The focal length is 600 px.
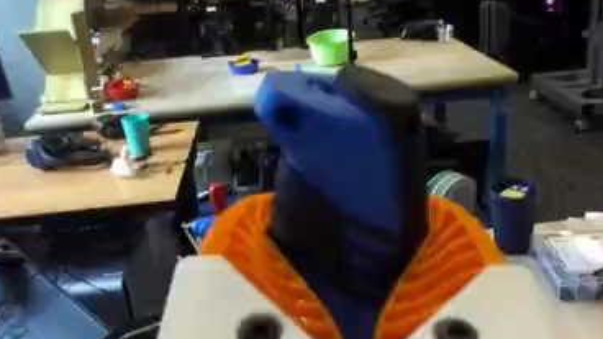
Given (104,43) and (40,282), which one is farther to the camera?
(104,43)

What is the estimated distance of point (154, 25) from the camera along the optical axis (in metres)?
4.094

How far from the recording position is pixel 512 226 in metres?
0.873

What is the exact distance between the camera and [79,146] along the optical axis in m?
1.761

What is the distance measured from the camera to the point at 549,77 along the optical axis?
156.87 inches

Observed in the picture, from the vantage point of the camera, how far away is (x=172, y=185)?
155.1 cm

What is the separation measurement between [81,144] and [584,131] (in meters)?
2.895

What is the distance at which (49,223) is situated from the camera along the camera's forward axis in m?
1.480

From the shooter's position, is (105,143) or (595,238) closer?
(595,238)

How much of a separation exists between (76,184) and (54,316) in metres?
0.822

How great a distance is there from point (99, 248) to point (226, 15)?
5.139 feet

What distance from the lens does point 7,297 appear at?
90.1 centimetres

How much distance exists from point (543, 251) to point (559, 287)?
3.19 inches

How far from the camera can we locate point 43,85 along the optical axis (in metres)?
2.709

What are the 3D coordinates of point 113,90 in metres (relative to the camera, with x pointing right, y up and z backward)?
(-0.700, 0.296, -2.301)

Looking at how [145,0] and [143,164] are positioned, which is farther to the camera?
[145,0]

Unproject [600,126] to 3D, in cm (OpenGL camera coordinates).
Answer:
(182.6, 26.0, -354.9)
